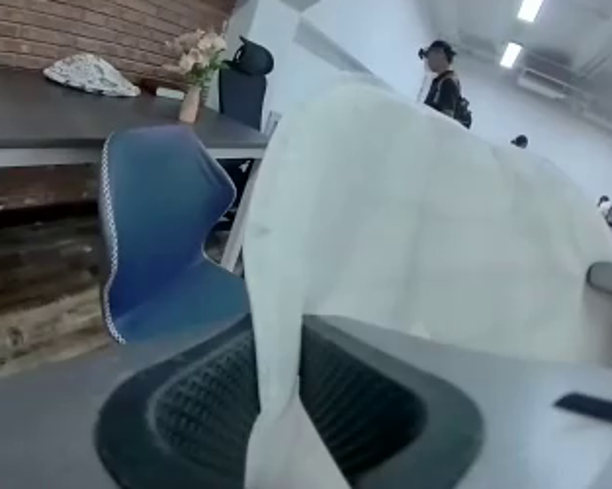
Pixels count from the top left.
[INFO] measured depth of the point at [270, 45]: 1.55 m
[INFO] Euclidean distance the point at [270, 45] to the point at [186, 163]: 1.36 m
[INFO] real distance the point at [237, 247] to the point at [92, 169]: 0.88 m
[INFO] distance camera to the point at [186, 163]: 0.68 m
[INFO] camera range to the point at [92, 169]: 1.28 m
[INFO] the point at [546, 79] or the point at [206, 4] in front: the point at [206, 4]
